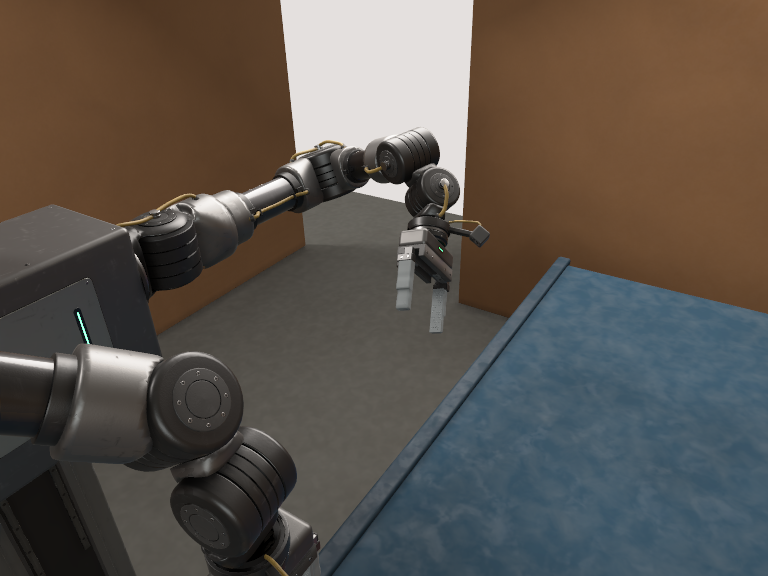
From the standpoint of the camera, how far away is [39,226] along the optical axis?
77.2 cm

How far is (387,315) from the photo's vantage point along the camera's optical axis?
2.95m

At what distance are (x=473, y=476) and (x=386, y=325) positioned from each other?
1.79 metres

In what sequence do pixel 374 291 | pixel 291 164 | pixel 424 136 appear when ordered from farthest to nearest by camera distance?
pixel 374 291, pixel 291 164, pixel 424 136

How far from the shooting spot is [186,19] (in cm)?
252.1

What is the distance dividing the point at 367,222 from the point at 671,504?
308.8 centimetres

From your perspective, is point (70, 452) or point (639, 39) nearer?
point (70, 452)

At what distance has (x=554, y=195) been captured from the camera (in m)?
2.48

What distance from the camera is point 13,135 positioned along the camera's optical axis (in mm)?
2058

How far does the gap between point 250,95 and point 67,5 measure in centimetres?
96.8

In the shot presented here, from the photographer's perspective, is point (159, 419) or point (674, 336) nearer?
point (159, 419)

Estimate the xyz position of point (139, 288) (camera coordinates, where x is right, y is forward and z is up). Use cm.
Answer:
(-33.7, 80.1, -0.1)

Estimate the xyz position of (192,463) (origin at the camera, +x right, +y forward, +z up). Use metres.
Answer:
(-0.138, 0.418, -0.126)

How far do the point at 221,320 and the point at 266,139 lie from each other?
3.272 feet

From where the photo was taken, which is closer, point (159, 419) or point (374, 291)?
point (159, 419)

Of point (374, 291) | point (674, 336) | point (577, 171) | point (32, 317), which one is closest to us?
point (32, 317)

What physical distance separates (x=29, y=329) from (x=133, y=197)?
2015mm

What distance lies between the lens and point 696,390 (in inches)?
50.45

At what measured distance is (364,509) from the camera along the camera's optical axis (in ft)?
3.35

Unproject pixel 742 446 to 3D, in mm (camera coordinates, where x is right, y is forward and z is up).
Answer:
(703, 1138, -311)

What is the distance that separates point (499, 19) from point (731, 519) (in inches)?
76.65

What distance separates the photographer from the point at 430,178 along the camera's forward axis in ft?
3.04

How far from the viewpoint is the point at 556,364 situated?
1371 mm
